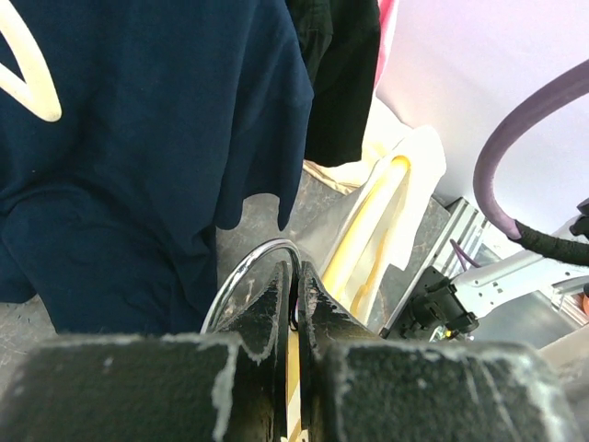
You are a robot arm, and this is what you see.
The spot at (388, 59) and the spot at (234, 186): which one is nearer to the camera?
the spot at (234, 186)
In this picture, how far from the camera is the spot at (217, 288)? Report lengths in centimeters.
58 cm
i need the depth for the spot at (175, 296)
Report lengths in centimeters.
54 cm
